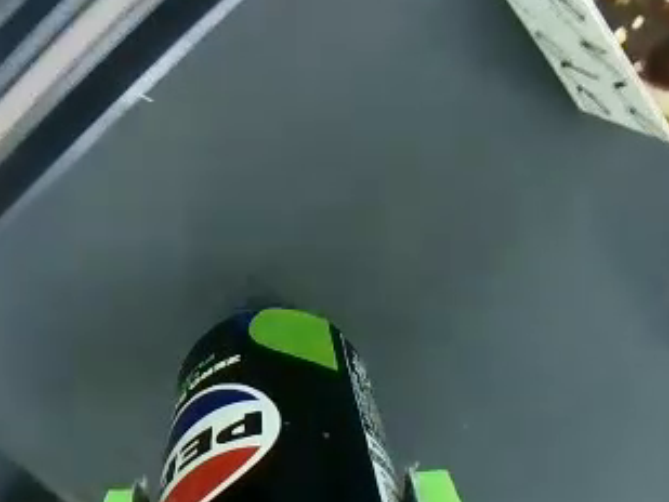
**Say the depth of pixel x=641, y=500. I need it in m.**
0.265

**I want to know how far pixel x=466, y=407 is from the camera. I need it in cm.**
24.2

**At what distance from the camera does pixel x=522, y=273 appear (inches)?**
9.1

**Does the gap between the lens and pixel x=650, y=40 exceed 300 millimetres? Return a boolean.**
false

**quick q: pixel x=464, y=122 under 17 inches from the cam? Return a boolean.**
true

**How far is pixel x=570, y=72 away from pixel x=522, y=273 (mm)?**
63

